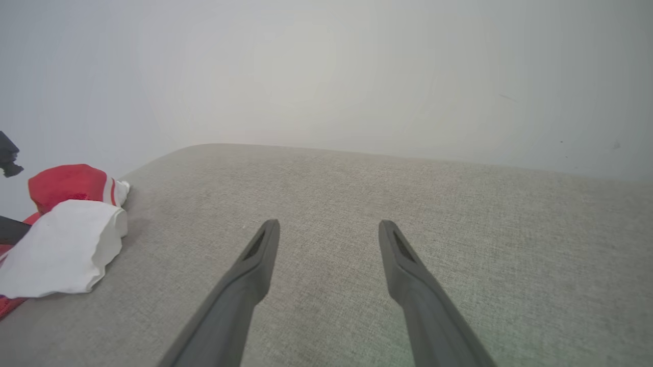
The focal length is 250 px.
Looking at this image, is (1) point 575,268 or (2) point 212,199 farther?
(2) point 212,199

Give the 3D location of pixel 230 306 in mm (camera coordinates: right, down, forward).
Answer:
(-26, 34, 69)

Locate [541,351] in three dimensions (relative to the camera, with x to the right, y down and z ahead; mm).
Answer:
(101, 78, 113)

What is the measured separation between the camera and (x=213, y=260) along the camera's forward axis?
200 millimetres

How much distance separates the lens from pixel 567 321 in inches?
4.77

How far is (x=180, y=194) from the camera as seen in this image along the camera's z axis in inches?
12.10

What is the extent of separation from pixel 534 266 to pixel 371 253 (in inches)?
3.89

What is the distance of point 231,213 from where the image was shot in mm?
249

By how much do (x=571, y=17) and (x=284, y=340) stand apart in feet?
1.469

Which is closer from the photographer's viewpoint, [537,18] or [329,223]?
[329,223]

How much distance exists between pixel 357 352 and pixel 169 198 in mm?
281

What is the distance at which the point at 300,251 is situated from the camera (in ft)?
0.627

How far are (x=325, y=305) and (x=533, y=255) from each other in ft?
0.440

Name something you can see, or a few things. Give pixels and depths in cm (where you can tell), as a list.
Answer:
- pale wall (327, 76)
- garment (66, 245): 21.5 cm

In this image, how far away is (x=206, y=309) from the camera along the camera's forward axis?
2.58 inches

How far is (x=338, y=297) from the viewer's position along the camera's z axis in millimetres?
154

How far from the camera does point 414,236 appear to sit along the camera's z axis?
0.608ft

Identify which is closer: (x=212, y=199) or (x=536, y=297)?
(x=536, y=297)
